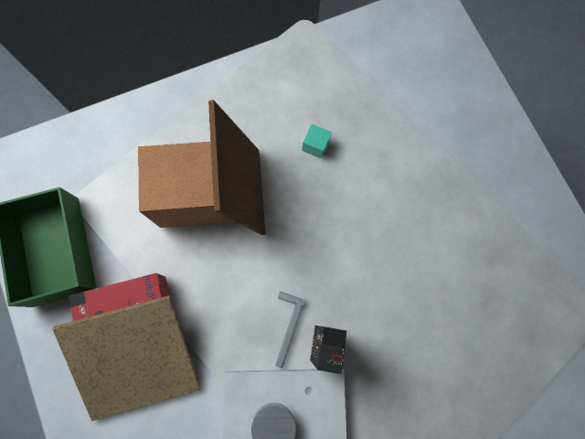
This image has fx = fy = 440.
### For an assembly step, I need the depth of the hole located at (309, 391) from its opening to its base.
Approximately 0.004 m.

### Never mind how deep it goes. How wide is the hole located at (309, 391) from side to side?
Approximately 0.009 m.

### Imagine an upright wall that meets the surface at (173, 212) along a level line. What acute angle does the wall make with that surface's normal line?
Approximately 89 degrees.

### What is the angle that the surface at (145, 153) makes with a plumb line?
Approximately 90 degrees.

